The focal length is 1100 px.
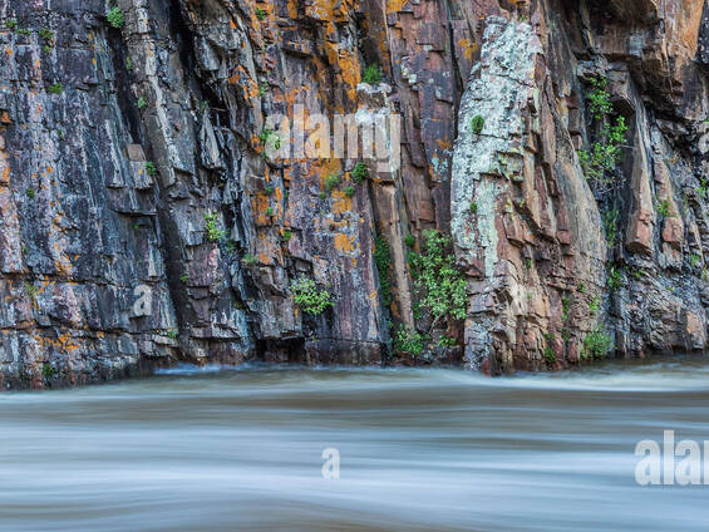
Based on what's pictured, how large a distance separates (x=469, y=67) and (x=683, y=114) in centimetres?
389

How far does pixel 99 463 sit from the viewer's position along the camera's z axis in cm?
927

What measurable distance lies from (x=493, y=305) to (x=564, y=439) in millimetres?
3020

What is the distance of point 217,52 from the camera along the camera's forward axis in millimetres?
13228

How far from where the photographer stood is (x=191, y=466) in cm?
911

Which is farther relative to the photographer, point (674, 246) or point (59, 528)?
point (674, 246)

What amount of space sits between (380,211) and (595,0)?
4298 millimetres

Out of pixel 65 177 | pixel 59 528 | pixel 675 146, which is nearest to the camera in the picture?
pixel 59 528

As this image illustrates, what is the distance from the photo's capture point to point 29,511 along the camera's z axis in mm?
7945

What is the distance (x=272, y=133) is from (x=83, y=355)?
3.50 metres

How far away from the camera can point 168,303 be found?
13.4 m

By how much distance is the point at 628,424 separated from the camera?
1062cm

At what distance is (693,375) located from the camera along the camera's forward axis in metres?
13.3

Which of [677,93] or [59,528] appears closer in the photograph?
[59,528]

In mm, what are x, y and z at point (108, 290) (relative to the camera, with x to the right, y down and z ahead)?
(-2963, 288, 13175)

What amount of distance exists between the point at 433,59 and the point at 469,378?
3915 millimetres

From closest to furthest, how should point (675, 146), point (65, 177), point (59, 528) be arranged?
point (59, 528) < point (65, 177) < point (675, 146)

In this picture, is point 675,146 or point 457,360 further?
point 675,146

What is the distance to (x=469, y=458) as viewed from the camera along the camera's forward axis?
9.35 meters

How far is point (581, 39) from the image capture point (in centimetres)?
1476

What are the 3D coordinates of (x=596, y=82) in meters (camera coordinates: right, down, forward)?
(3.30, -2.51, 14.87)

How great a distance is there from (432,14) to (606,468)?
6.64 meters

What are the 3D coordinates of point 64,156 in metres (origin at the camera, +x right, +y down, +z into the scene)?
(-3.51, -1.33, 13.14)
